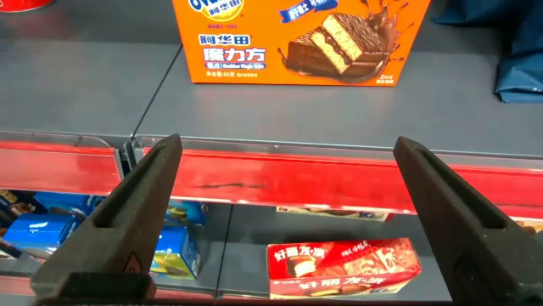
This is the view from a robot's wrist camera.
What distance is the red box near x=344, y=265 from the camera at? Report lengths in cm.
43.6 cm.

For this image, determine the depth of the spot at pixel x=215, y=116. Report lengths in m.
0.213 m.

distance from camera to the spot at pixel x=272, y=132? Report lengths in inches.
8.0 in.

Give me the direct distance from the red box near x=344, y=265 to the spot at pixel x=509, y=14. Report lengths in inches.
14.7 in.

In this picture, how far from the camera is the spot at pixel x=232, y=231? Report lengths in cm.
57.3 cm.

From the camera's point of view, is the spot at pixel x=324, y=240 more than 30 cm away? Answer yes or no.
Yes.

